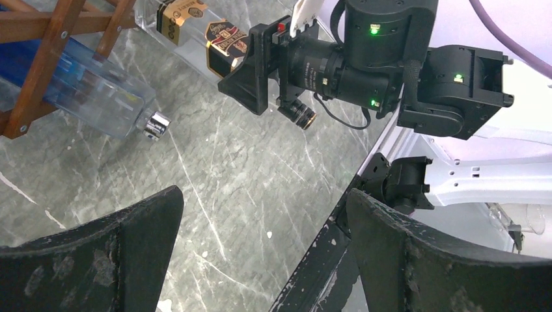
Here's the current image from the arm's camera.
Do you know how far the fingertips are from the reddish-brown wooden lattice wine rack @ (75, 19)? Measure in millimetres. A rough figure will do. 240 millimeters
